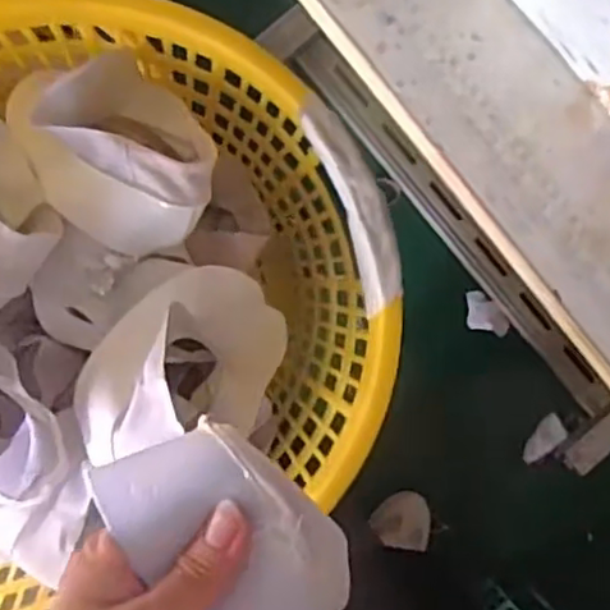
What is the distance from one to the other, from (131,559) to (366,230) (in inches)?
14.25

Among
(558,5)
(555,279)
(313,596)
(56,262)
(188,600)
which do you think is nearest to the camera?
(188,600)

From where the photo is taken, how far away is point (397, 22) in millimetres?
482

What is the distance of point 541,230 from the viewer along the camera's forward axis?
49.9 centimetres

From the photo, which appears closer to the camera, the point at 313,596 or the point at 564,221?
the point at 313,596

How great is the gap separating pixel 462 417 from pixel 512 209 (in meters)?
0.953

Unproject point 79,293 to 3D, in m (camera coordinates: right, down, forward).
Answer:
(-0.170, -0.009, 0.618)

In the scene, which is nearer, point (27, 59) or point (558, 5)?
point (558, 5)

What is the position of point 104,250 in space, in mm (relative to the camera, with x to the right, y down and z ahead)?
(-154, -42, 627)

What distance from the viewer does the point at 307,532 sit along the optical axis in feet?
1.034

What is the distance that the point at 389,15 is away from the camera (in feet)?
1.580

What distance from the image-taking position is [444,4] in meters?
0.486

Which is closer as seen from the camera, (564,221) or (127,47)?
(564,221)

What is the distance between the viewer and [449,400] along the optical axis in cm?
140.2

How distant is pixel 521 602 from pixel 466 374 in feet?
1.329

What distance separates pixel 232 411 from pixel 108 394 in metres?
0.101

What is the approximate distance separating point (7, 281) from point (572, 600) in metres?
1.113

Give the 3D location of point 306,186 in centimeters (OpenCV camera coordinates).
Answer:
(0.1, -10.3, 70.8)

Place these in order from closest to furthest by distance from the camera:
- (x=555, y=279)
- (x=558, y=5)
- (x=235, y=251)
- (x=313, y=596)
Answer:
(x=313, y=596) < (x=558, y=5) < (x=555, y=279) < (x=235, y=251)

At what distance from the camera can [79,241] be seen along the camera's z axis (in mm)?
616

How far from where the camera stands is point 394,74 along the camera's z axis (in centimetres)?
48.3

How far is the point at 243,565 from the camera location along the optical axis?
31.3cm

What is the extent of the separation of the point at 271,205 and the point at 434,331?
0.638m
